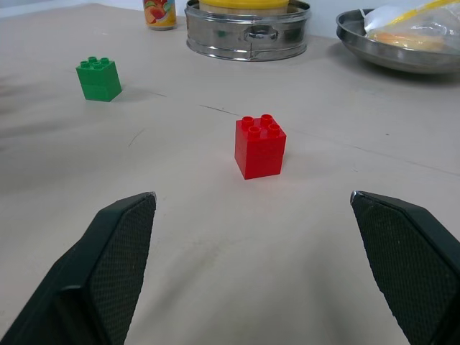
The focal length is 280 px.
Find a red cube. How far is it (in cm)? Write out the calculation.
Location: (259, 138)
Edges: (260, 118), (260, 177)
Apparent size = 177 − 118 = 59 px
Physical size ≈ 4.4 cm
Depth = focal length × physical size ÷ apparent size = 280 × 4.4 ÷ 59 = 20.9 cm
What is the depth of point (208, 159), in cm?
22.8
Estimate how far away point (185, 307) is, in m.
0.14
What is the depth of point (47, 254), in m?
0.16
